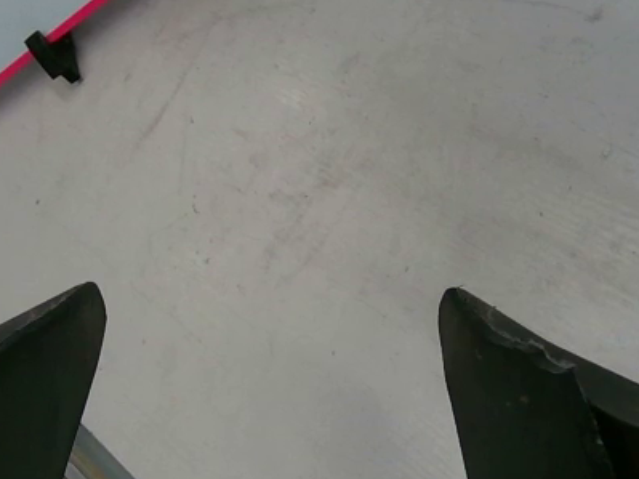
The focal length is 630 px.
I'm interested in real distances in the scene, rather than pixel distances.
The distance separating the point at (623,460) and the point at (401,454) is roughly 0.26 meters.
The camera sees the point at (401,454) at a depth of 0.31 meters.
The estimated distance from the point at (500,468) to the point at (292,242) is 0.25 meters.
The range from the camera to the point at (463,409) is 0.13 meters.
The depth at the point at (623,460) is 0.07 meters.
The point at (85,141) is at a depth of 0.43 meters.
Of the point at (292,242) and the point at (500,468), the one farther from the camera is the point at (292,242).
